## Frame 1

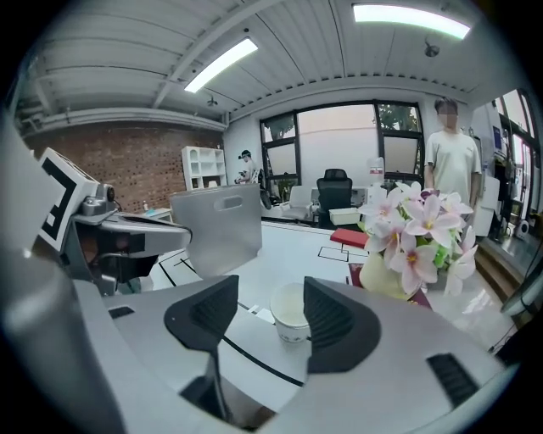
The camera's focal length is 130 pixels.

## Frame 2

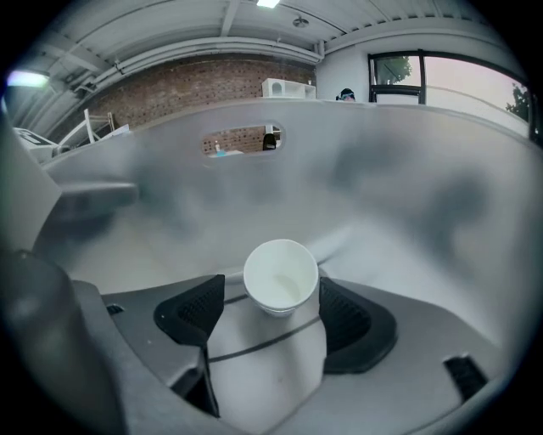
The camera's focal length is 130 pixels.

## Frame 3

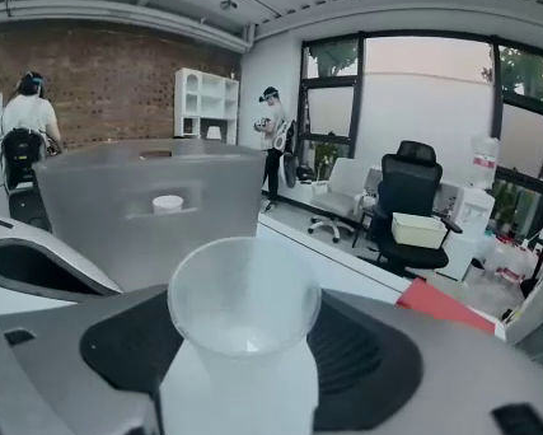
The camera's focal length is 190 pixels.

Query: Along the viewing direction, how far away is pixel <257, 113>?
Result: 2.88 m
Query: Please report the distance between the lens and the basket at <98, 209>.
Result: 0.13 m
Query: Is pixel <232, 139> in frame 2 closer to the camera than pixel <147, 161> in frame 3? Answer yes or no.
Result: no
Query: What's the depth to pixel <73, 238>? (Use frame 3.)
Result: 0.12 m
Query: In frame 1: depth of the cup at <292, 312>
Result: 0.14 m
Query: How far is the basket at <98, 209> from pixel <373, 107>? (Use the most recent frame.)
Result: 2.83 m
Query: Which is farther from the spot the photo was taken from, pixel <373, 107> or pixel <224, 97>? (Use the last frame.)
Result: pixel <224, 97>
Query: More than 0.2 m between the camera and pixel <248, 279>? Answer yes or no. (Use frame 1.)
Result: yes
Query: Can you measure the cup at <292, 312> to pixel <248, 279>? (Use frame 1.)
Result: 0.21 m
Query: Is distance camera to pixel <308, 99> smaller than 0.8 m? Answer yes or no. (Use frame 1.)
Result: no
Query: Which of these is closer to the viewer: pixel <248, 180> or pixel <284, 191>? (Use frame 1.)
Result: pixel <248, 180>
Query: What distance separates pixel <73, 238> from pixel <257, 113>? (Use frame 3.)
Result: 3.25 m
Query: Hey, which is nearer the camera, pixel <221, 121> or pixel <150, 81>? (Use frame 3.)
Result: pixel <150, 81>
